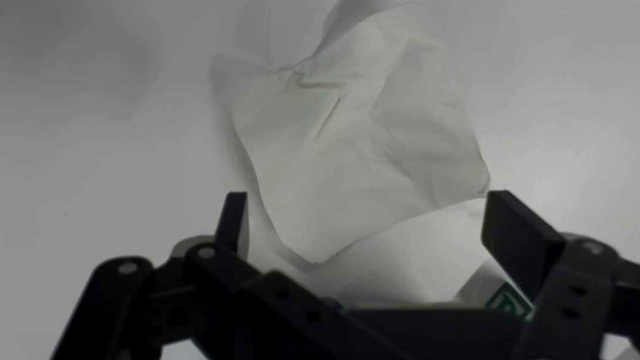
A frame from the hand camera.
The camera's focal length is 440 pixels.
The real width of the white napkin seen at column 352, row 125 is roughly 0.110 meters.
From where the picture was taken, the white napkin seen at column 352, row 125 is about 0.241 meters away.
